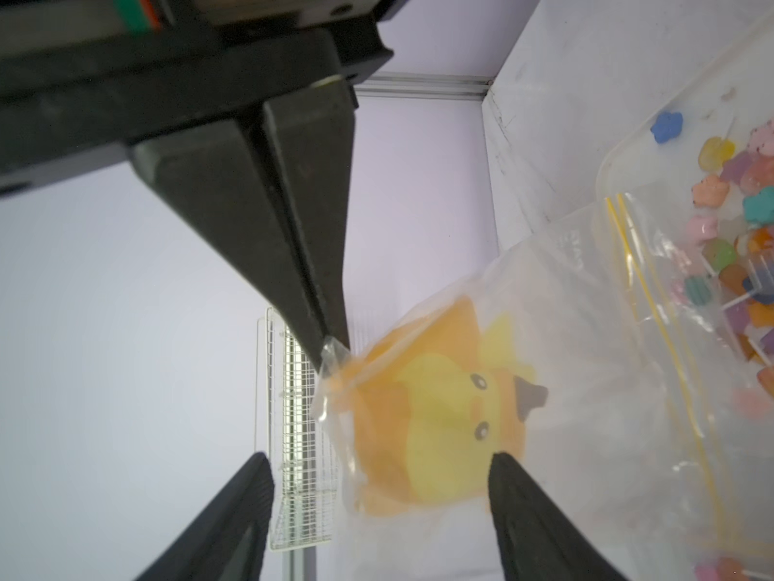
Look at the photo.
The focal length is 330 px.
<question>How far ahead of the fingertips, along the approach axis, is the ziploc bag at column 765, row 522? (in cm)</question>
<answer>7.6 cm</answer>
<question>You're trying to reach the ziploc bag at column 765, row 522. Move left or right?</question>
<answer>right</answer>
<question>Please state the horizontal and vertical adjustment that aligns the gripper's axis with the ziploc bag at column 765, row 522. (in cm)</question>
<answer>right: 27.7 cm, down: 16.3 cm</answer>
